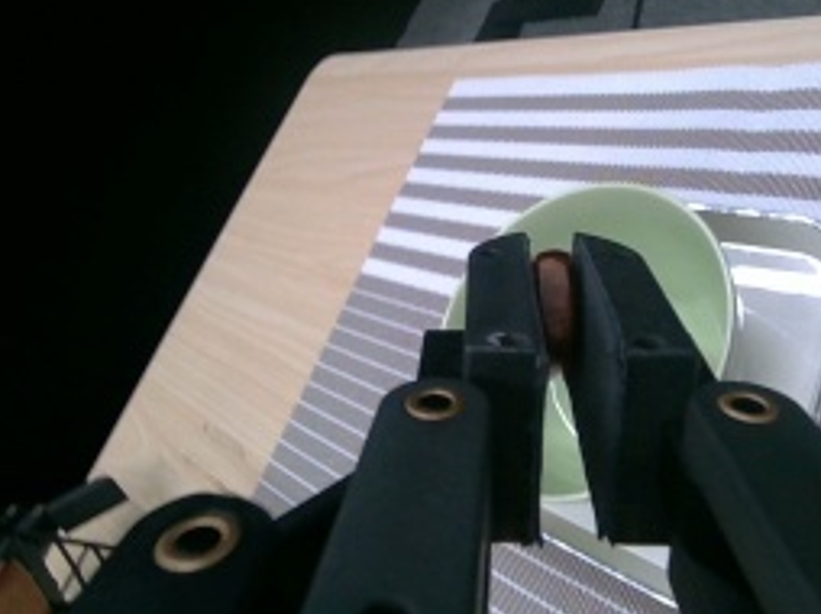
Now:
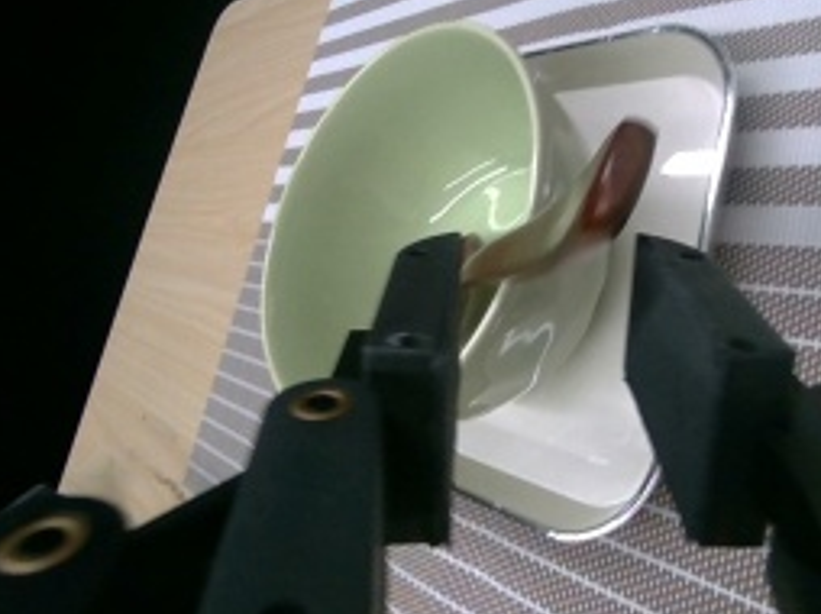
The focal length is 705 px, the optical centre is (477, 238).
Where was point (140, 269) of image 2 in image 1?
[206, 284]
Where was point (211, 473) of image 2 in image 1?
[285, 493]
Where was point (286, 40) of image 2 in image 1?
[396, 110]
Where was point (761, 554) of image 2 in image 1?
out of view
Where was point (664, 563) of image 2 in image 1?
out of view
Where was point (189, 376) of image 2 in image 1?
[264, 399]
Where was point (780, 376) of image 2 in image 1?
on the gripper
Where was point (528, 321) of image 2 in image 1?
hidden
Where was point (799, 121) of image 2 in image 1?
out of view
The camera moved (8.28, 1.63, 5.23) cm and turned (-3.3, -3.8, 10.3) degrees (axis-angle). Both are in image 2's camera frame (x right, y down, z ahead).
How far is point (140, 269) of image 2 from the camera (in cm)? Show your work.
Match in image 1: (206, 284)
Lens distortion: small
Corrected for the turn = (206, 284) rotated by (3.3, 3.8, -10.3) degrees = (268, 285)
Disparity in x = 268 - 140 = 128 px
Pixels from centre = 268 - 477 = -209 px
Depth = (focal length * move right - pixels from centre * move ahead) / disparity = (705 * 8.28 - (-209) * 5.23) / 128 = (5837.4 - (-1093.07)) / 128 = 6930.47 / 128 = 54.1 cm
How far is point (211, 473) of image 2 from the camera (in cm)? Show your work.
Match in image 1: (285, 493)
Lens distortion: small
Corrected for the turn = (285, 493) rotated by (3.3, 3.8, -10.3) degrees = (381, 470)
Disparity in x = 381 - 211 = 170 px
Pixels from centre = 381 - 477 = -96 px
Depth = (focal length * move right - pixels from centre * move ahead) / disparity = (705 * 8.28 - (-96) * 5.23) / 170 = (5837.4 - (-502.08)) / 170 = 6339.48 / 170 = 37.3 cm
